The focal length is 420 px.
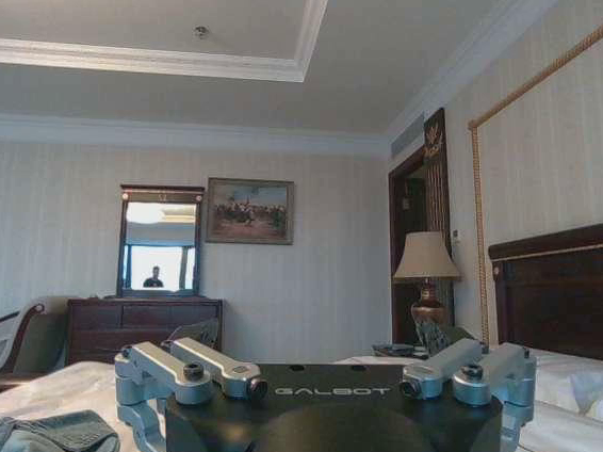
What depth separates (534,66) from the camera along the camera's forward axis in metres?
2.051

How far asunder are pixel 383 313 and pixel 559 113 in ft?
7.974

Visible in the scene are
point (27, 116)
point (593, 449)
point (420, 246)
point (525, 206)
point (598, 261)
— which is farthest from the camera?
point (27, 116)

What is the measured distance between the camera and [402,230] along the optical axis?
12.725 ft

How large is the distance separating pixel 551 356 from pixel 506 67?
1.535 m

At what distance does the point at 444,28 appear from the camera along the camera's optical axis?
98.69 inches

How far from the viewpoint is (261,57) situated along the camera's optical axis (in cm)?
300.7

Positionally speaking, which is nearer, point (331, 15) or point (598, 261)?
point (598, 261)

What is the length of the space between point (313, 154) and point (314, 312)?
1508mm

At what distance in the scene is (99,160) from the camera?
12.297 ft

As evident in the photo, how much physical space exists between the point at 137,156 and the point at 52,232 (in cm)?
99.4

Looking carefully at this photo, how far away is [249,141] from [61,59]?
5.433 ft

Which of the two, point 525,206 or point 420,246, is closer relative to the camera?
point 525,206

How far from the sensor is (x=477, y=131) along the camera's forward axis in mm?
2546

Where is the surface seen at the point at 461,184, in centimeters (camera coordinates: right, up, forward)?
(103.8, 26.6, 270.8)

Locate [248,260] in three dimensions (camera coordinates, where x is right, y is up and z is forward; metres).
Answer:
(-0.480, -0.315, 3.792)

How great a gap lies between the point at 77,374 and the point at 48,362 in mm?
2140

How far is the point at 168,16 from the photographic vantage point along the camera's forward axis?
8.372ft

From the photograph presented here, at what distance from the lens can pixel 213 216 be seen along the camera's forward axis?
3.807 metres

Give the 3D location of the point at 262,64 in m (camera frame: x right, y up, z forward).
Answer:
(-0.283, 1.177, 3.043)

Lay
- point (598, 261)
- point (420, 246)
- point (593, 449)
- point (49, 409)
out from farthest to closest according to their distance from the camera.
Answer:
point (420, 246) > point (598, 261) > point (49, 409) > point (593, 449)

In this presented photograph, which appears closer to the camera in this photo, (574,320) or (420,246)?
(574,320)

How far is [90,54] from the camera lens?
2.876m
